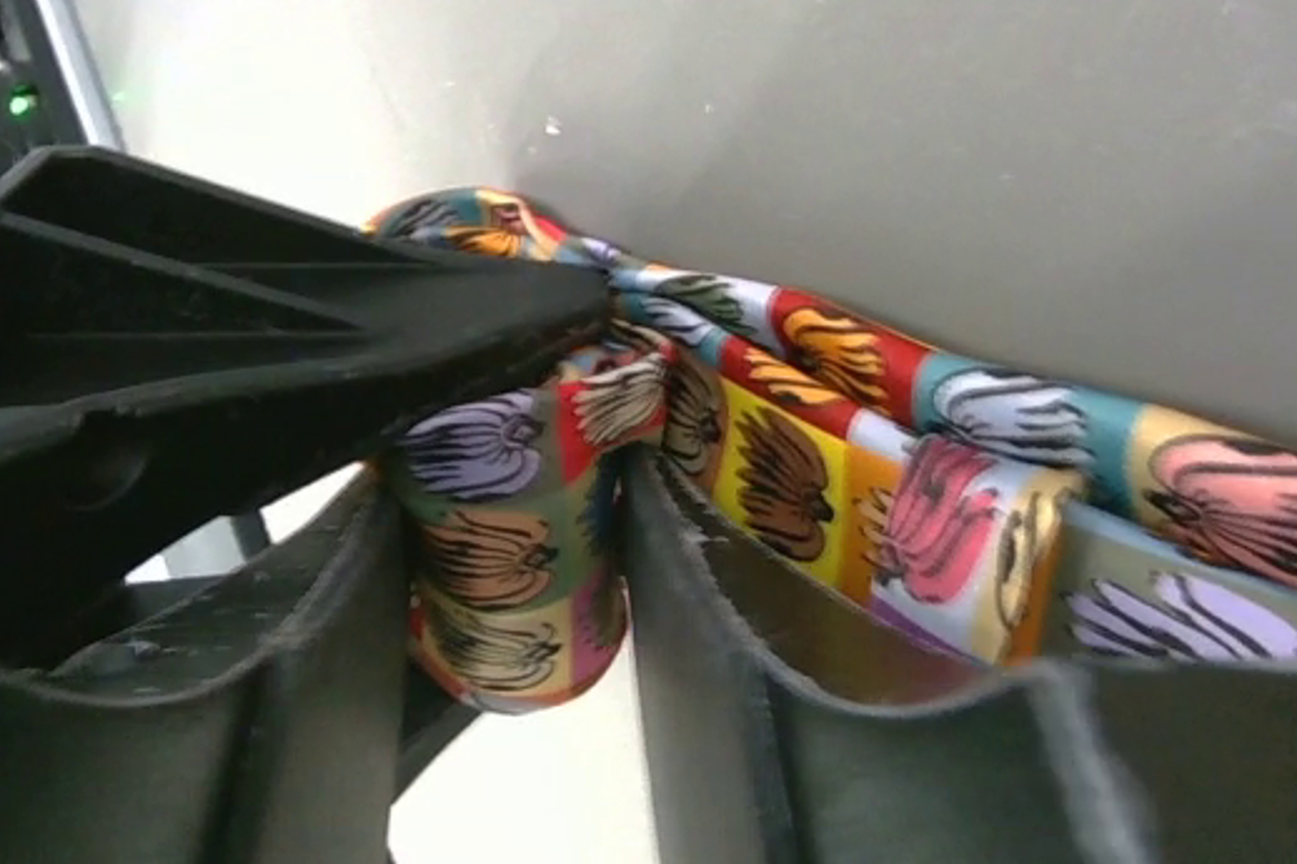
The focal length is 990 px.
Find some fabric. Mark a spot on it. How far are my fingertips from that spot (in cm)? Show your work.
Where the fingertips would meet: pixel (526, 467), depth ≈ 14.9 cm
Fabric: pixel (1010, 514), depth ≈ 8.8 cm
Ahead = object depth − fingertip depth = 8.8 − 14.9 = -6.1 cm
Right of the fingertips ≈ 4.5 cm
Down from the fingertips ≈ -0.4 cm
Straight-line distance = √(ahead² + right² + down²) = √((-6.1)² + 4.5² + (-0.4)²) = 7.6 cm
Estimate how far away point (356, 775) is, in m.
0.094
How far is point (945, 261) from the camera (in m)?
0.104
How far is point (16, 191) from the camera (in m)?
0.124
